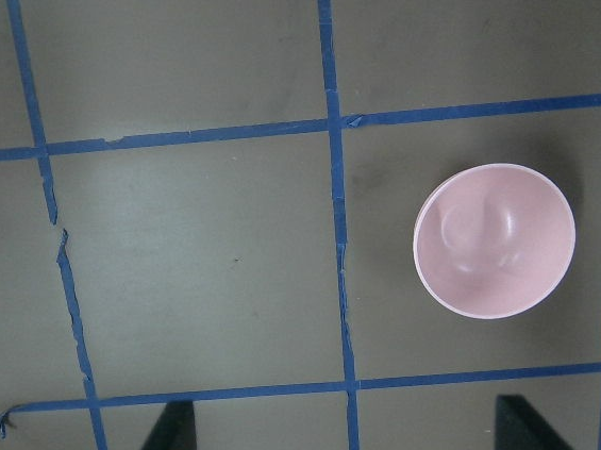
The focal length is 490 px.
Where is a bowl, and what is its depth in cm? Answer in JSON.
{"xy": [495, 240], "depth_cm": 41.3}
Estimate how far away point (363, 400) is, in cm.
45.7
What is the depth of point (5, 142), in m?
0.404
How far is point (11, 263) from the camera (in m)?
0.429
